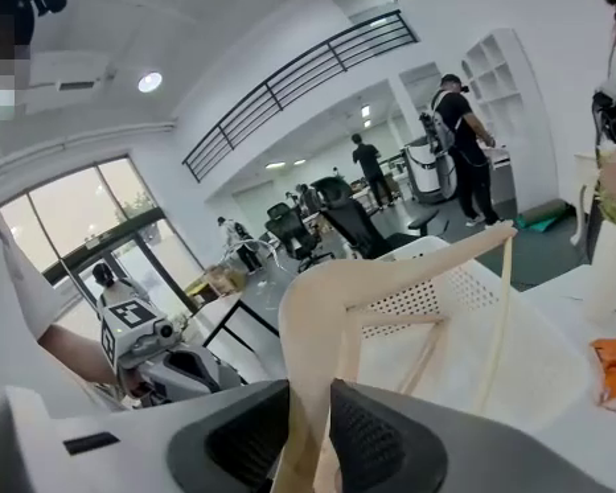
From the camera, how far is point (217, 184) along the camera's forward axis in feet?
16.523

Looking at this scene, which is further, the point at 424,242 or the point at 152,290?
the point at 152,290

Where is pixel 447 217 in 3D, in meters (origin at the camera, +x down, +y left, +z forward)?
(-0.454, -1.870, 2.411)

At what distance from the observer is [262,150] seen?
438.2cm

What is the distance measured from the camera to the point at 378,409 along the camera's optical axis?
6.1cm

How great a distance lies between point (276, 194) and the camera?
17.096 feet

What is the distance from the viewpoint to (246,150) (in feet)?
14.626

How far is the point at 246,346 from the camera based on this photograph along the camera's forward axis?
6.429 feet

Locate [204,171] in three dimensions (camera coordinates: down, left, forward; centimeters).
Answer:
(-205.0, 269.3, 492.1)

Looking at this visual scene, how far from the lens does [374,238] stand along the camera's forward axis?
3.717 feet

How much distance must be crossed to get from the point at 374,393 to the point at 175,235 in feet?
18.742

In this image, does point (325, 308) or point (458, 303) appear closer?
point (325, 308)

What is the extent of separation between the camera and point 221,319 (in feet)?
3.990

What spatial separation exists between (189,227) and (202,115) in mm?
2762

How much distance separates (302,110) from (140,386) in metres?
4.671

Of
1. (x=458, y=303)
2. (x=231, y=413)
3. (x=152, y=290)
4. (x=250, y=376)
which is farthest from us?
(x=152, y=290)

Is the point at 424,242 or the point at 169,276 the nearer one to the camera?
the point at 424,242

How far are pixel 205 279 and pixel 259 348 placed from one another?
3.006 metres

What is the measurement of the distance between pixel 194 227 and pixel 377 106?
5125 millimetres

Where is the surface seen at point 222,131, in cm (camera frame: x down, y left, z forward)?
(-272.3, 194.5, 428.4)

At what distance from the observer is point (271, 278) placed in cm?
382.7

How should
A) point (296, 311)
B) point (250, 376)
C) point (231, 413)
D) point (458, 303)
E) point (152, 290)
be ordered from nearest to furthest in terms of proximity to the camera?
point (231, 413) < point (296, 311) < point (458, 303) < point (250, 376) < point (152, 290)

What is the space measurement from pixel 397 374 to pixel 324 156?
4.809 metres
